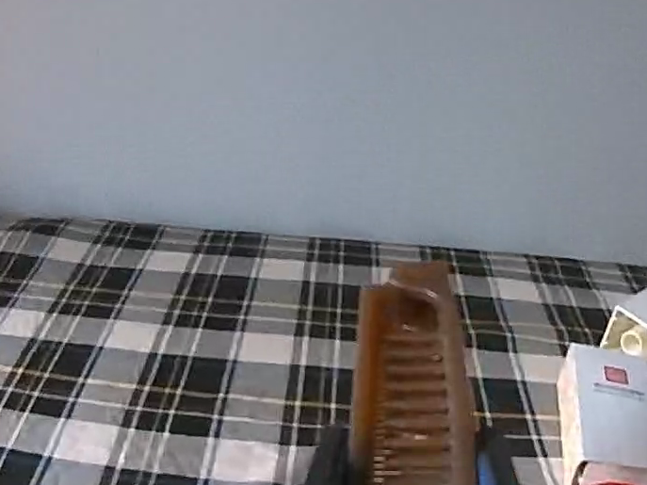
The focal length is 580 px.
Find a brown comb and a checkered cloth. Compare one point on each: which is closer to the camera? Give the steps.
Brown comb: at (412, 466), depth ≈ 11.4 cm
Checkered cloth: at (49, 410), depth ≈ 20.9 cm
Comparison: 11.4 < 20.9
Answer: brown comb
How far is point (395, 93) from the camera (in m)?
0.316
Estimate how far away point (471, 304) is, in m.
0.318
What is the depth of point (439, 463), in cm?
11.4
